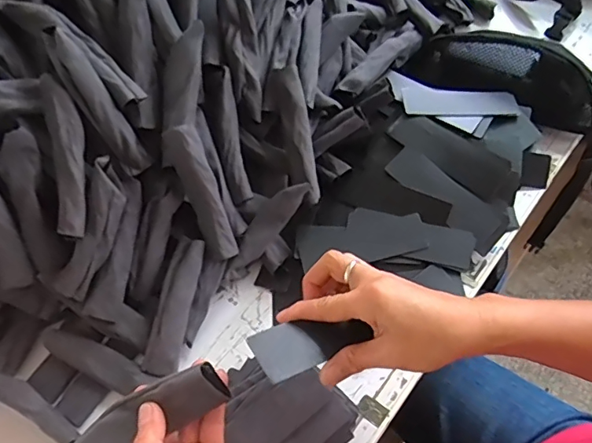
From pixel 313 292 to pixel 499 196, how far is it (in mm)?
321

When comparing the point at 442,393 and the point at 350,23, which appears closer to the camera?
the point at 442,393

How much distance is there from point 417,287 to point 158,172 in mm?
329

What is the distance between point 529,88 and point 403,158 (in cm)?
22.4

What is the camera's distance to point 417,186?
0.602 metres

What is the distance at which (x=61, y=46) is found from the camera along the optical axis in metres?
0.504

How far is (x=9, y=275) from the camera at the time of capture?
0.561 meters

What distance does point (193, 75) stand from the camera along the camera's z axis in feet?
1.814

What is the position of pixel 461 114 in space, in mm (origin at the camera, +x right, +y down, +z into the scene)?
(216, -138, 637)

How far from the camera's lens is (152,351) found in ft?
1.879

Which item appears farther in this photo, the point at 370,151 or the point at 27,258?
the point at 370,151

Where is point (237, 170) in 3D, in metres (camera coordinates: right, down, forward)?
(-0.062, -0.055, 0.586)

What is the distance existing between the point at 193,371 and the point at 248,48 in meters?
0.363

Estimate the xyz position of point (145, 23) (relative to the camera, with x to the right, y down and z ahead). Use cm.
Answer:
(-14.6, -19.7, 55.1)

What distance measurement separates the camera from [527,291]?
1373mm

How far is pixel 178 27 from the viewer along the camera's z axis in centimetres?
56.7

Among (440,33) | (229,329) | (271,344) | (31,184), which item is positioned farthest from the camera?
(440,33)

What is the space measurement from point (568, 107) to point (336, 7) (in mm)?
336

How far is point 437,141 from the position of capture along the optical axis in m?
0.619

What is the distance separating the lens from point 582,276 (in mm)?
1353

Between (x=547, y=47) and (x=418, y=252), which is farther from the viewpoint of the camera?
(x=547, y=47)

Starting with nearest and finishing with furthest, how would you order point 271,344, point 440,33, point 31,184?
point 271,344 < point 31,184 < point 440,33

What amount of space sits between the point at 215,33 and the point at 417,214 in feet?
0.997
